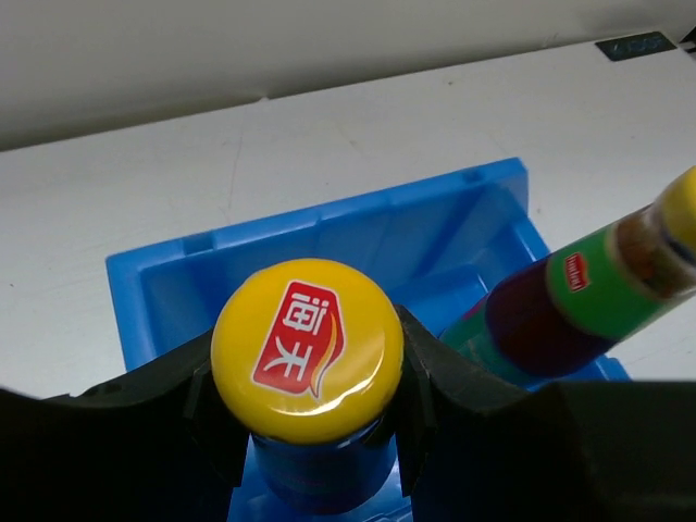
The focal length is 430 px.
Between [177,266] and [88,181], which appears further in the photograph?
[88,181]

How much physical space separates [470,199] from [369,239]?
5.7 cm

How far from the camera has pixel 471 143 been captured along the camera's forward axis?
1.259ft

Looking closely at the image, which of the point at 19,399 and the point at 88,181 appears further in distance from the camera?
the point at 88,181

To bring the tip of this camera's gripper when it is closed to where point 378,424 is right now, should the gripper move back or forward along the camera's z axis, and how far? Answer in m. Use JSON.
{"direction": "back", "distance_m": 0.058}

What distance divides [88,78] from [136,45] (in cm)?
4.5

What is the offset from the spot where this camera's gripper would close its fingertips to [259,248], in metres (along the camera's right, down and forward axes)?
(-0.030, -0.024, 0.040)

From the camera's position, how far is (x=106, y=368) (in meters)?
0.255

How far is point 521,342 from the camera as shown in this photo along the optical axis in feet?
0.611

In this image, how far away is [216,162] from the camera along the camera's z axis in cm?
33.6

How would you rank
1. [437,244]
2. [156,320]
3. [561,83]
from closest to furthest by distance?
1. [156,320]
2. [437,244]
3. [561,83]

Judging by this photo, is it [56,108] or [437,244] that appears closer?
[437,244]

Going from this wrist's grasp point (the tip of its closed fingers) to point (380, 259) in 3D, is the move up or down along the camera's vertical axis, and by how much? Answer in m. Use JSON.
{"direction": "up", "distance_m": 0.020}

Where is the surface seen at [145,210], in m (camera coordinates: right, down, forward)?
(-0.141, -0.040, 0.308)

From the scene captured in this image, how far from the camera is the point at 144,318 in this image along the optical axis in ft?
0.532

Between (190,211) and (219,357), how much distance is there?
0.251m

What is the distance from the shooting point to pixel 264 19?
32.2 cm

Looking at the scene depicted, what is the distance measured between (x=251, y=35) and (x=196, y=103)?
0.077 metres

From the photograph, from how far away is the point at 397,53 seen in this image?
0.403 meters

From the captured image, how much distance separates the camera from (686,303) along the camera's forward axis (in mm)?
333

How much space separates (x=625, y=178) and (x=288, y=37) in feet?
1.068

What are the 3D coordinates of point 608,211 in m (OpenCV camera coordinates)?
(0.234, -0.047, 0.368)

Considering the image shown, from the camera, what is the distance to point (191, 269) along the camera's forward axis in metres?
0.182

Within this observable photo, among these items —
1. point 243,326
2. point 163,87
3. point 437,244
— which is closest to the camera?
point 243,326

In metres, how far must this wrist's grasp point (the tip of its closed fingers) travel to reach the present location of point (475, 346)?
0.101

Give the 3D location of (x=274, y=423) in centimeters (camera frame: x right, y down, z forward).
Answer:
(-1.2, 2.8, 7.6)

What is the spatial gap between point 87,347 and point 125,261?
4.88 inches
